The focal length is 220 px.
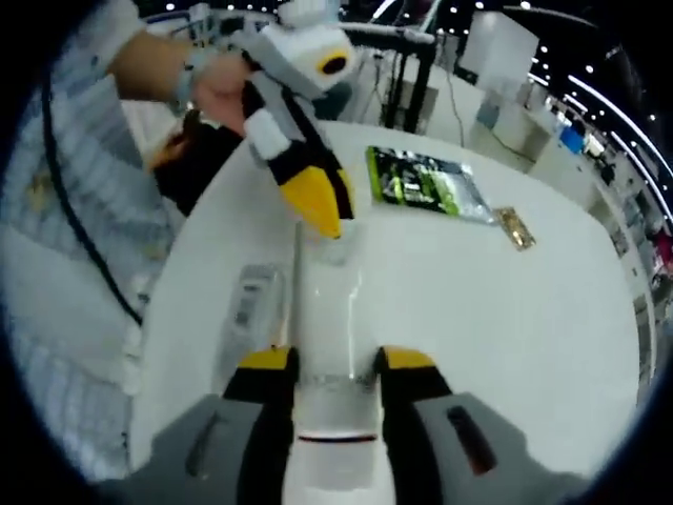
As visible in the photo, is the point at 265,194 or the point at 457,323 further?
the point at 265,194

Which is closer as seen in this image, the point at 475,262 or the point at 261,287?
the point at 261,287

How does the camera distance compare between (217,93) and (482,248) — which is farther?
(482,248)

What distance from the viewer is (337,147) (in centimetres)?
26.8

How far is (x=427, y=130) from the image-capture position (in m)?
1.62

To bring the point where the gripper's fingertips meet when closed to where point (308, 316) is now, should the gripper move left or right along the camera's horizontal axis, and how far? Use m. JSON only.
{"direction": "left", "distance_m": 0.030}

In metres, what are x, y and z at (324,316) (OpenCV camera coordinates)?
(-0.009, 0.042, 0.139)

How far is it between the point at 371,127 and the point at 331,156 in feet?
0.64

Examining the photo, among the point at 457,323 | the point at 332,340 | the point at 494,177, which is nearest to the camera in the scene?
the point at 332,340

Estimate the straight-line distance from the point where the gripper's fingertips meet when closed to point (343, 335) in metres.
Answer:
0.009

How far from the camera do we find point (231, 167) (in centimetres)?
23.2

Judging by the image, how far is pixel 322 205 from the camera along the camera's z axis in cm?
13.9

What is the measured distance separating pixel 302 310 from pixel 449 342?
4.34 inches

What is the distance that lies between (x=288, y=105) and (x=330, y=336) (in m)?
0.18

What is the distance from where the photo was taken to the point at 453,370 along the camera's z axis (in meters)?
0.13

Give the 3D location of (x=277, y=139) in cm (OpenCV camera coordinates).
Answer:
(-3.8, -7.0, 12.1)

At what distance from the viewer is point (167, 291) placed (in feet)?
0.46

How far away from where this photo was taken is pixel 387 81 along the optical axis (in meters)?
1.26

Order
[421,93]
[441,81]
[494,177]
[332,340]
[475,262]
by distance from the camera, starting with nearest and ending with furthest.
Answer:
[332,340], [475,262], [494,177], [421,93], [441,81]

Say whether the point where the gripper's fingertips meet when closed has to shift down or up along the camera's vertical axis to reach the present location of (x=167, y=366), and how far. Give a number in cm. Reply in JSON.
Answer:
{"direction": "down", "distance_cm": 2.9}

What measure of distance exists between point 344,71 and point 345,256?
156 millimetres

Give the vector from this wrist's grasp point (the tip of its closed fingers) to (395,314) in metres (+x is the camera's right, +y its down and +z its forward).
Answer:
(0.030, -0.010, 0.023)

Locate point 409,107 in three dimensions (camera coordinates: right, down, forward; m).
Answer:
(0.216, -0.433, 0.539)

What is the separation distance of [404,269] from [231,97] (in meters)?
0.21

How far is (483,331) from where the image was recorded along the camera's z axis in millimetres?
144

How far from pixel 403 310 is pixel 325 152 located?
0.14 meters

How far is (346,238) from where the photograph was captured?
0.595 feet
